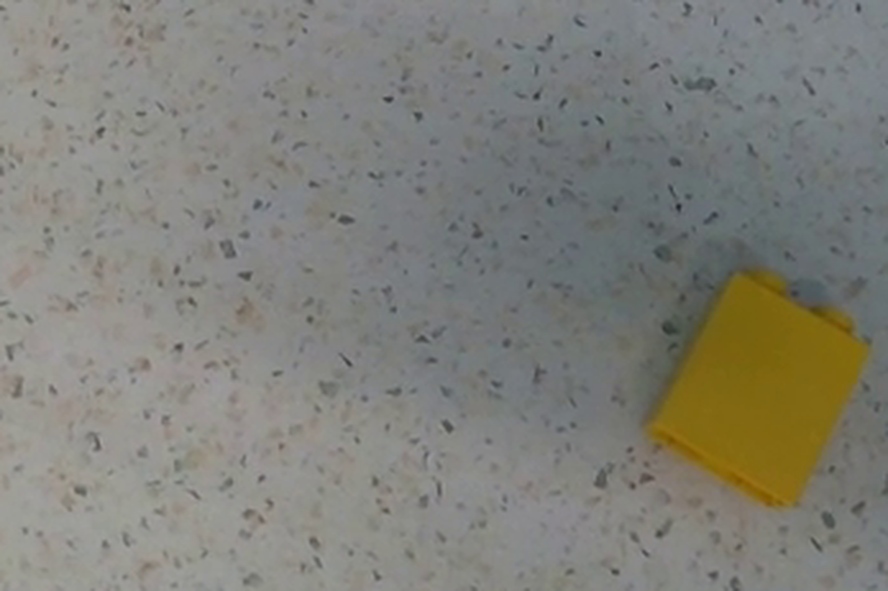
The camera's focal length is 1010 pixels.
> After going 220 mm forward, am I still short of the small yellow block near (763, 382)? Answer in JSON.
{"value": false}
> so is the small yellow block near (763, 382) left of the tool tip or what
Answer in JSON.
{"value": false}
